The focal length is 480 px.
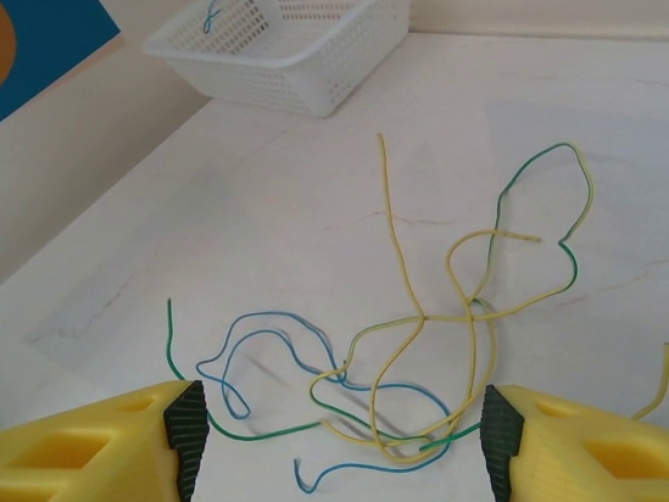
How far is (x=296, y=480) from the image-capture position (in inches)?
12.45

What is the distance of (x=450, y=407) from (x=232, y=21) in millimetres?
641

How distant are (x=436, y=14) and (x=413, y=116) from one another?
20.5 cm

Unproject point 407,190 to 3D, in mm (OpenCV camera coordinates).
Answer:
(69, -57, 448)

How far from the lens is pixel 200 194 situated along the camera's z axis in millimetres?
569

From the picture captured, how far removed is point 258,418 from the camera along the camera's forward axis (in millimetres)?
354

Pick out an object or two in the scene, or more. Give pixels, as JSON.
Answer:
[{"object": "cables", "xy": [419, 321]}]

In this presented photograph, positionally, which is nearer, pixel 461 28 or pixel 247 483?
pixel 247 483

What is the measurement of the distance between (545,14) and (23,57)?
2.121ft

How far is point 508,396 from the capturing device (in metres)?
0.085

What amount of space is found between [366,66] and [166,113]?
0.364 meters

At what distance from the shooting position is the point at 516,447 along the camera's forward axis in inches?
3.13

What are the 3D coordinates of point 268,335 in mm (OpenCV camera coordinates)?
(-54, 70, 399)

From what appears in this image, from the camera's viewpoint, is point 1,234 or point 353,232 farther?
point 1,234

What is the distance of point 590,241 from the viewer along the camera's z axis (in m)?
0.348

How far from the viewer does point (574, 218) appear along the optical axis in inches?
14.34

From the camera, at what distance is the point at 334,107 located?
56.4 cm

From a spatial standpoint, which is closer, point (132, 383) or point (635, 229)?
point (635, 229)
